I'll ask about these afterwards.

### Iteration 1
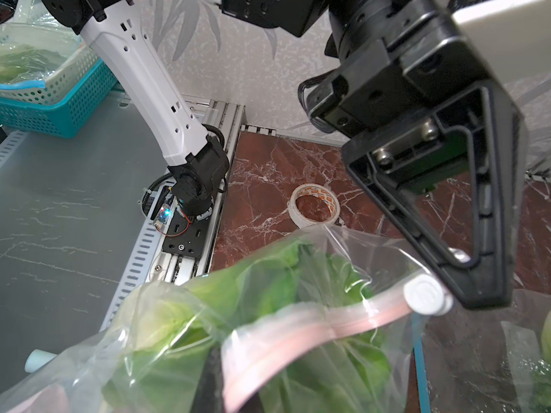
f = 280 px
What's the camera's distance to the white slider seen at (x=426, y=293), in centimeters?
~13.5 cm

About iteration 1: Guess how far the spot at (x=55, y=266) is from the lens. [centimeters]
~40.7 cm


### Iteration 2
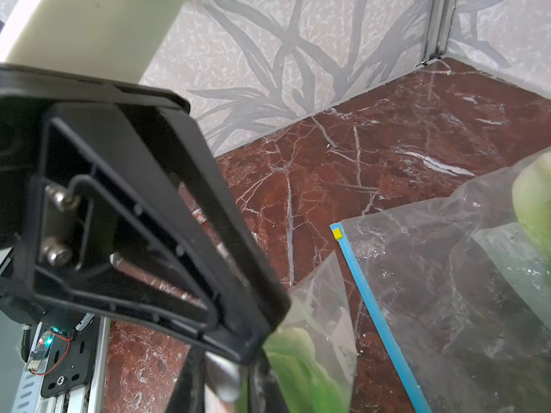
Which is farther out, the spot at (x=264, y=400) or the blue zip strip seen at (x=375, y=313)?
the blue zip strip seen at (x=375, y=313)

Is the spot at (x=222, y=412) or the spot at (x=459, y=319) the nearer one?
the spot at (x=222, y=412)

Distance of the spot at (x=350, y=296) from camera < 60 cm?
yes


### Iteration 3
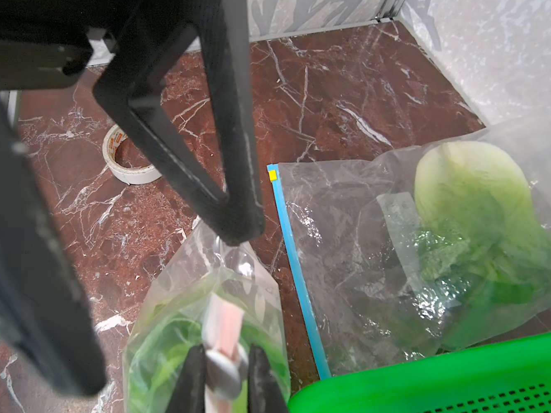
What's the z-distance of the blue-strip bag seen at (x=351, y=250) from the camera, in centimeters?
~37.0 cm

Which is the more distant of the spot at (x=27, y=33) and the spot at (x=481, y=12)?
the spot at (x=481, y=12)


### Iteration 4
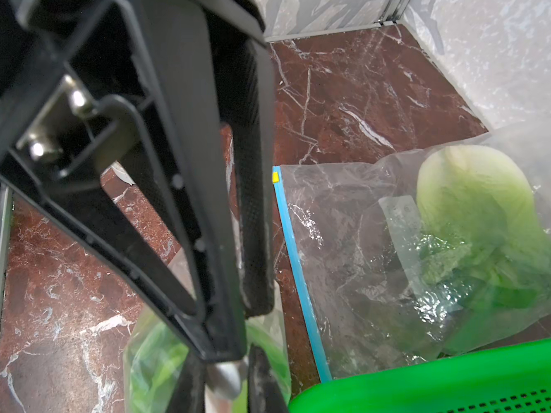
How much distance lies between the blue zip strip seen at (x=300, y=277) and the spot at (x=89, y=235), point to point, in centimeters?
~29.5 cm


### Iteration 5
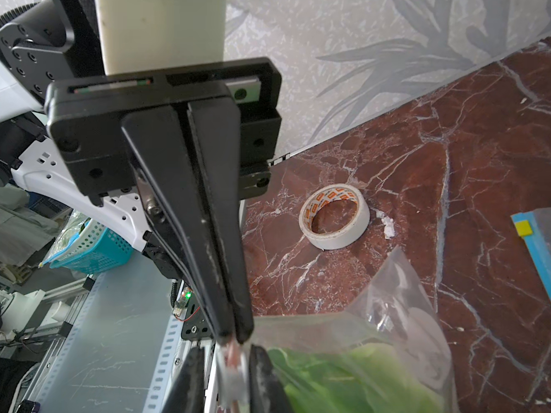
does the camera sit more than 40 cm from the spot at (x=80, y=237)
yes

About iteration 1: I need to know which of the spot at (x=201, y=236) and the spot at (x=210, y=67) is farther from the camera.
the spot at (x=210, y=67)

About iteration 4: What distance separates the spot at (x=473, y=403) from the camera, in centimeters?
~32.4 cm

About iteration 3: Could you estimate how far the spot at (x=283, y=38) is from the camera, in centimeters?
~52.4 cm

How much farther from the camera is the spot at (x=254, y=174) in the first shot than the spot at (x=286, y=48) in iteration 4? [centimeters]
8.2 cm

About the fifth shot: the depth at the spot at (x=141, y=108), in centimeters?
~9.6 cm

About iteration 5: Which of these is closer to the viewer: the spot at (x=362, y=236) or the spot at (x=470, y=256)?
the spot at (x=470, y=256)

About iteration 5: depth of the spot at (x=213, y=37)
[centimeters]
~11.0 cm

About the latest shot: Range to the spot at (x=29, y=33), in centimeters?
~15.2 cm

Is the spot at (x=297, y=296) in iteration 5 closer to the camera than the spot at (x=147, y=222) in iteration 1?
yes

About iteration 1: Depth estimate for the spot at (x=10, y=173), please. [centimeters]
~47.7 cm

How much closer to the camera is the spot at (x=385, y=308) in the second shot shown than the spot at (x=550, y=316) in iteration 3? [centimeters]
5.2 cm

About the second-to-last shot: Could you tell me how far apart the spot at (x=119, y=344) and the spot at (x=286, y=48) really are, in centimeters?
~50.8 cm

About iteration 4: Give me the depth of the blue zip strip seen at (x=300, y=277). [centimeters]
~34.4 cm

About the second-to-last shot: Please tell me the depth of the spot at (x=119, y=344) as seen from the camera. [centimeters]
~27.3 cm

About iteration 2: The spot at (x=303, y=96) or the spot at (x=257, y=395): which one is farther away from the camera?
the spot at (x=303, y=96)

